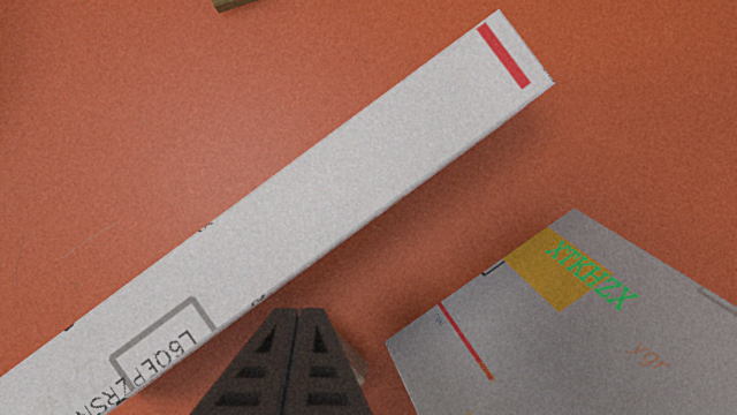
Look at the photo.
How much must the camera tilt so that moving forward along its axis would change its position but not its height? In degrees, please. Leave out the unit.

88

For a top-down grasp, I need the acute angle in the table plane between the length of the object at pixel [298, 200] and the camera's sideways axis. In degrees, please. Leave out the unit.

36

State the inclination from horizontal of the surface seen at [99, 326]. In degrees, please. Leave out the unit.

0

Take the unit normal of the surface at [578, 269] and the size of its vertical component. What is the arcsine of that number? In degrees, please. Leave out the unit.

30

